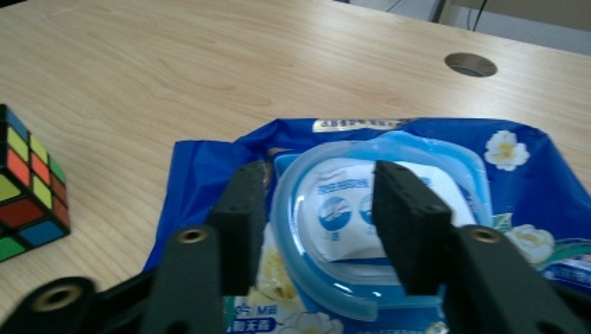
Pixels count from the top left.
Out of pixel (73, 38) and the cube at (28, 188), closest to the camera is the cube at (28, 188).
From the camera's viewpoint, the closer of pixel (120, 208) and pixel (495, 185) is pixel (495, 185).
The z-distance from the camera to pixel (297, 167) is 5.4 inches.
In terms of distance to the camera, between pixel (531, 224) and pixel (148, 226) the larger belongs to pixel (148, 226).
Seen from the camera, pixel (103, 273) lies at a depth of 6.2 inches.
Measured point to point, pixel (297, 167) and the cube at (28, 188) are 5.2 inches apart.
